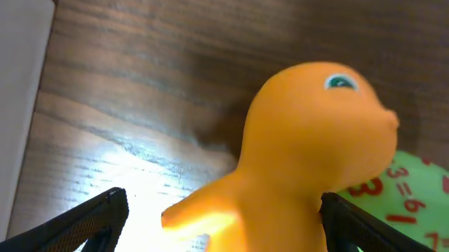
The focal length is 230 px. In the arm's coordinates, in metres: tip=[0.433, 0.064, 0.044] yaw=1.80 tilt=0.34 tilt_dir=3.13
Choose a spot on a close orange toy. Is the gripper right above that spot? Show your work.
Close orange toy: at (318, 146)
Spot straight below the gripper: (221, 206)
Error right in the image ~ 0.037 m
Error up in the image ~ 0.027 m
Image right, in the arm's axes = (cos(yaw), sin(yaw)) = (cos(1.80), sin(1.80)) = (-0.227, 0.974)
Image up, in the arm's axes = (-sin(yaw), cos(yaw)) = (-0.974, -0.227)
Move = error right * image right + error up * image up = 0.037 * (-0.227, 0.974) + 0.027 * (-0.974, -0.227) = (-0.035, 0.030) m
Goal = tip + move = (0.433, 0.064) + (-0.035, 0.030) = (0.398, 0.094) m
Length of the move = sqrt((-0.035)**2 + 0.030**2) = 0.046 m
Lined up (within 0.02 m)? 0.046 >= 0.02, so no
